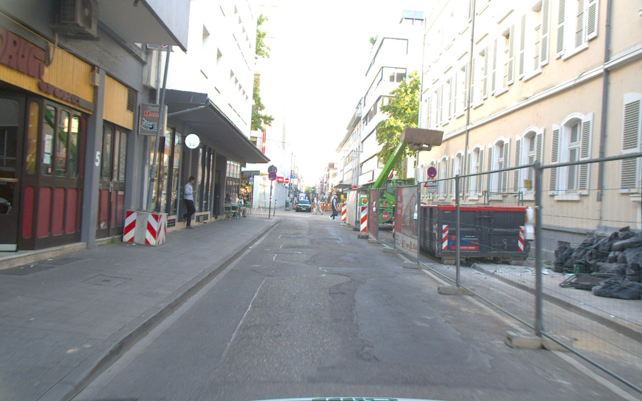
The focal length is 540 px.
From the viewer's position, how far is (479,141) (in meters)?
23.3

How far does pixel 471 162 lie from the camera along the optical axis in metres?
24.2

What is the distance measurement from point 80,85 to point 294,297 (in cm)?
591

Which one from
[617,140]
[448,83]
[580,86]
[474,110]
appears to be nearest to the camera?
[617,140]

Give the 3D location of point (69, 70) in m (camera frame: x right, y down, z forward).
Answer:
(-4.68, -2.20, 9.83)

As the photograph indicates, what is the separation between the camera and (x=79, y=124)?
437 inches

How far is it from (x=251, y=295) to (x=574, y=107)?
36.6 feet

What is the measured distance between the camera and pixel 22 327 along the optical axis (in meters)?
5.45

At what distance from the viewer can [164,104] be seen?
13.4m

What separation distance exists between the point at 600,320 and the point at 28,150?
9.58m

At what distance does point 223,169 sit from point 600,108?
62.4 feet

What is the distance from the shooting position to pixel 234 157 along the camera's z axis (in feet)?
101

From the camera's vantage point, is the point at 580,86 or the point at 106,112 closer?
the point at 106,112

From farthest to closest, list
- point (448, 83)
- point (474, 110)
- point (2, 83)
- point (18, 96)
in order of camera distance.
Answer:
point (448, 83), point (474, 110), point (18, 96), point (2, 83)

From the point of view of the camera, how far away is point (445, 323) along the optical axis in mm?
6993

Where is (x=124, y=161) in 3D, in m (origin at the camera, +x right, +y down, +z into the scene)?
(-4.99, -0.85, 13.37)

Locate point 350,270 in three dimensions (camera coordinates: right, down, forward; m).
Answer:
(0.53, 1.53, 11.81)

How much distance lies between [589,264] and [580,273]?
49.9 inches

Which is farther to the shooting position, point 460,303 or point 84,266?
point 84,266

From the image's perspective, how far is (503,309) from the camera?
7898 millimetres

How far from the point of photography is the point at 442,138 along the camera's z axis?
2919 centimetres

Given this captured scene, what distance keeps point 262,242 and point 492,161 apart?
31.6 ft

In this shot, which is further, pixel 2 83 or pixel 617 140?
pixel 617 140
